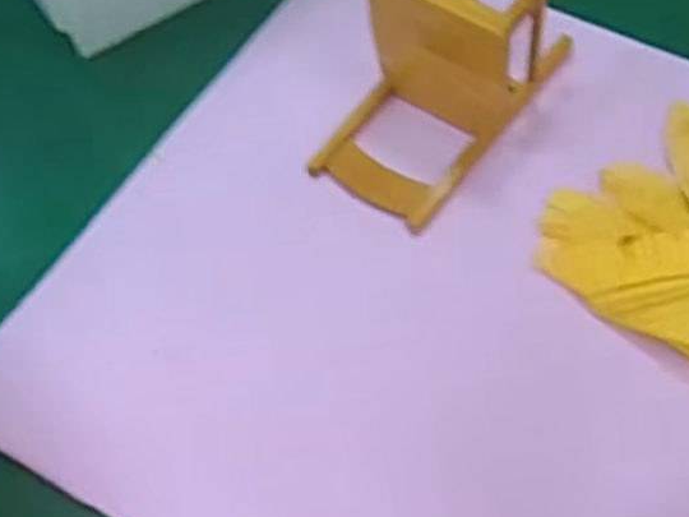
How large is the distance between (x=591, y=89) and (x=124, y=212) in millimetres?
881

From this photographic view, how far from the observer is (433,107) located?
1821 millimetres

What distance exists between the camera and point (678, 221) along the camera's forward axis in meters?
1.64

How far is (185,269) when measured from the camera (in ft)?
5.67

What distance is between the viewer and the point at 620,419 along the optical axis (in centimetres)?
127.1

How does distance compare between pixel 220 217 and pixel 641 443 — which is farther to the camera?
pixel 220 217

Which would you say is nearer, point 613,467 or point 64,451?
point 613,467

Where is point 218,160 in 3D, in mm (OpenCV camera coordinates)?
(-228, -181, 1872)

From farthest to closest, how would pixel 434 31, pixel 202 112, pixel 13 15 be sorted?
pixel 13 15, pixel 202 112, pixel 434 31

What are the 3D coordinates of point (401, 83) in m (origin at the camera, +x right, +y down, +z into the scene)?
(0.107, -0.321, 1.832)

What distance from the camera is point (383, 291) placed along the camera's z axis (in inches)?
63.09

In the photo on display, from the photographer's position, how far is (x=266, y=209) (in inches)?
70.46

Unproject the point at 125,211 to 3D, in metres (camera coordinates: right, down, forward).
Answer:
(-0.389, -0.084, 1.837)

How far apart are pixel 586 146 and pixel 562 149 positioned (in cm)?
4.7

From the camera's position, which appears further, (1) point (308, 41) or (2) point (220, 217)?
(1) point (308, 41)

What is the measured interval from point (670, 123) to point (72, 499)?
47.57 inches

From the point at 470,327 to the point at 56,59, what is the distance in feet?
4.41

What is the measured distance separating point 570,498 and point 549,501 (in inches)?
1.17

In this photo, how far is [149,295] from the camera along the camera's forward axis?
1.71 m

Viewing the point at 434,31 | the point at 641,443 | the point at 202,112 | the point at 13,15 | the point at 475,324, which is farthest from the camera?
the point at 13,15

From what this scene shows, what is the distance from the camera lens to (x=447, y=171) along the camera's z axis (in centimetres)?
174.8

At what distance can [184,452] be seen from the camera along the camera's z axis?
60.82 inches

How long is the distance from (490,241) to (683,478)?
20.94 inches
